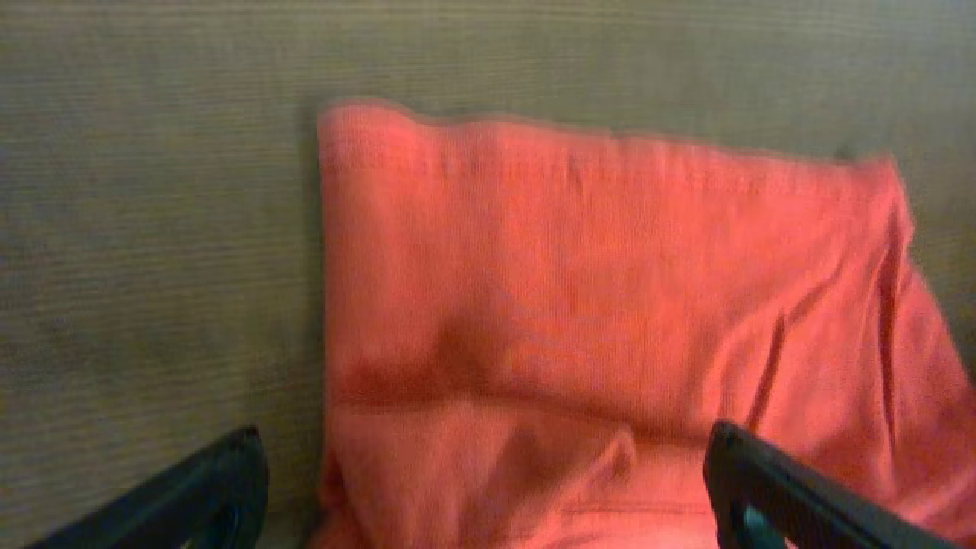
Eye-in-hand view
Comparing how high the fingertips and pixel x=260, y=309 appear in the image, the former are lower.
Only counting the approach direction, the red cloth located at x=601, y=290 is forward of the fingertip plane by 0.057 meters.
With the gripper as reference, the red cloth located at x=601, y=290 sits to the right.
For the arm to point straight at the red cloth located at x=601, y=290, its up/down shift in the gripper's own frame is 0.005 meters up.
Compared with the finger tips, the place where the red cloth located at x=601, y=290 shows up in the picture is higher.
